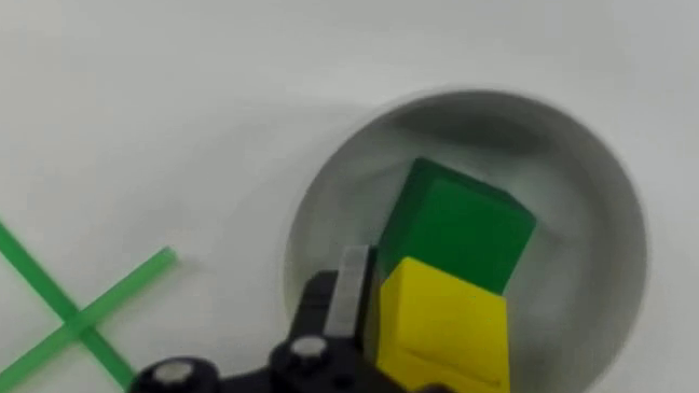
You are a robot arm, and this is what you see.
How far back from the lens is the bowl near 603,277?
32.2 cm
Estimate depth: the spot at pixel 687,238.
38.3 cm
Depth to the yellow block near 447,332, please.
27.9 cm
